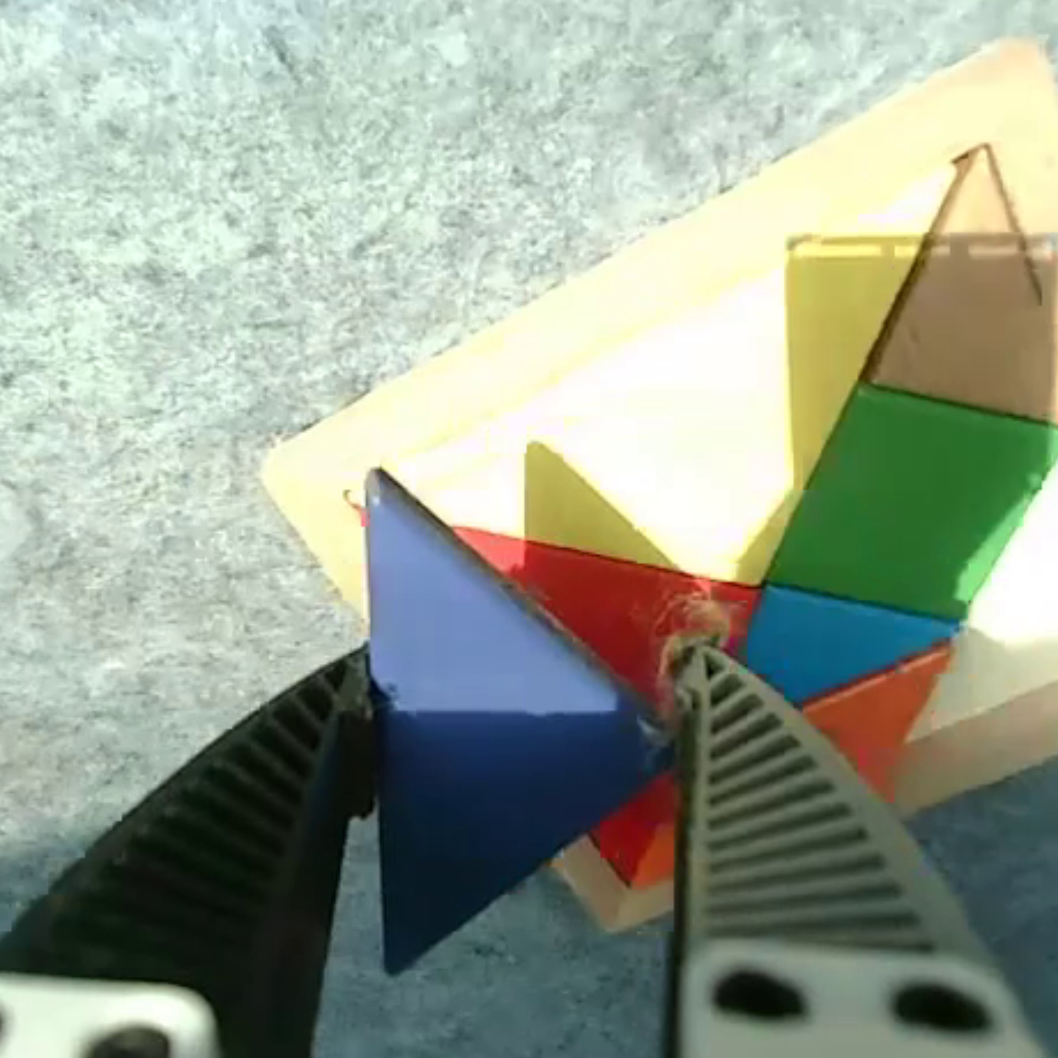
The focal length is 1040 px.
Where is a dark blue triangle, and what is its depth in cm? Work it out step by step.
Location: (463, 711)
Endpoints: (381, 722), (650, 709)
Span in pixels = √((650 - 381)² + (722 - 709)²) = 269 px
Real span ≈ 3.1 cm
Depth = focal length × real span / span in pixels = 1040 × 3.1 / 269 = 12.0 cm
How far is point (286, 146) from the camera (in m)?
0.148
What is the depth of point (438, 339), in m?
0.160
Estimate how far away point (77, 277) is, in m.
0.157
